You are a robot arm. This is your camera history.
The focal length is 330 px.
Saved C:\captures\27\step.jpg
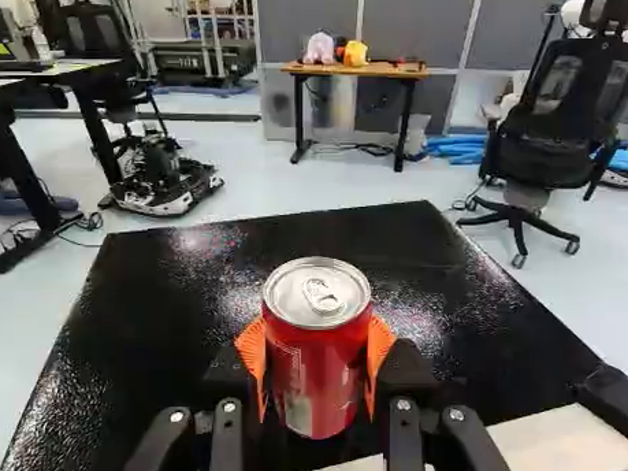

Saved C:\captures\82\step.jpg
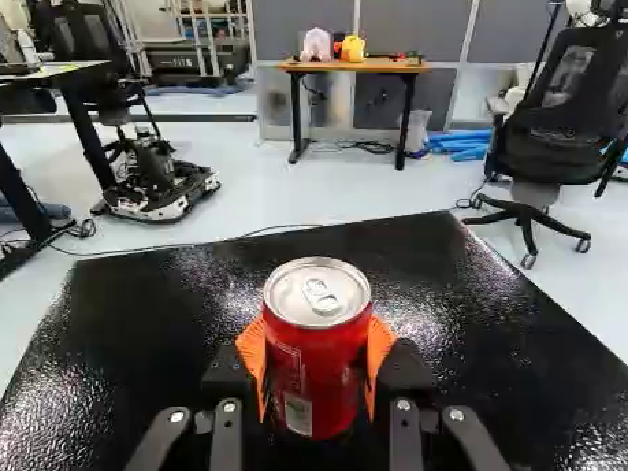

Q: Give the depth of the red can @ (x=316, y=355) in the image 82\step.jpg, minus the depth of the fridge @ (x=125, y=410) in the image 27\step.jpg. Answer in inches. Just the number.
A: -3.2
